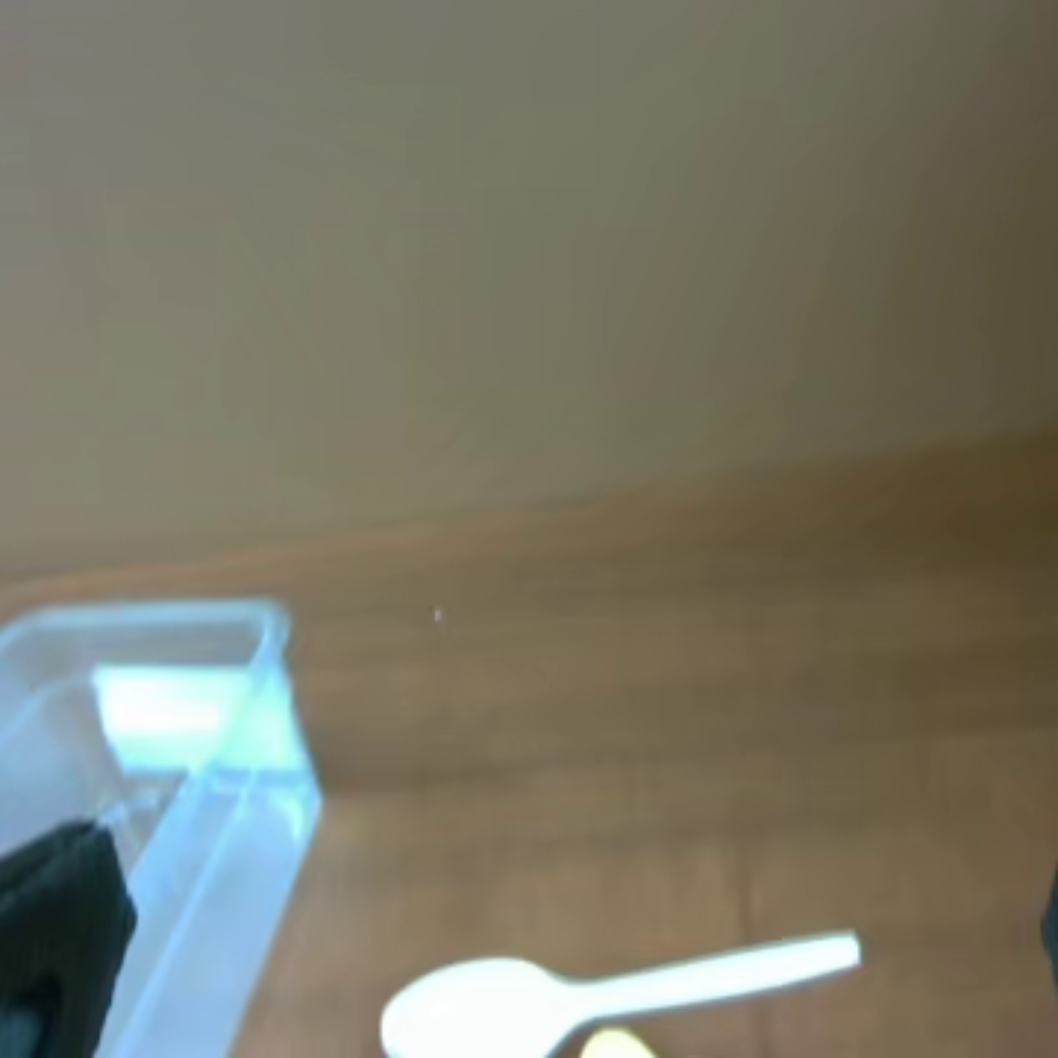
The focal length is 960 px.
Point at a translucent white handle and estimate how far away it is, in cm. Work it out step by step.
Position in the image: (765, 968)
Edge pixels: (585, 1005), (858, 948)
Apparent span = √((858 − 585)² + (1005 − 948)²) = 279 px
Physical span ≈ 10.0 cm
Distance from the camera = focal length × physical span / apparent span = 960 × 10.0 / 279 = 34.4 cm
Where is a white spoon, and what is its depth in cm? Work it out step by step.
Position in the image: (486, 1009)
Edge pixels: (384, 1017), (774, 988)
Apparent span = √((774 − 384)² + (1017 − 988)²) = 391 px
Physical span ≈ 13.5 cm
Distance from the camera = focal length × physical span / apparent span = 960 × 13.5 / 391 = 33.1 cm
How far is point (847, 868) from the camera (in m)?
0.370
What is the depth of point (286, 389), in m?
0.572
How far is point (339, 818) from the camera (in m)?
0.420
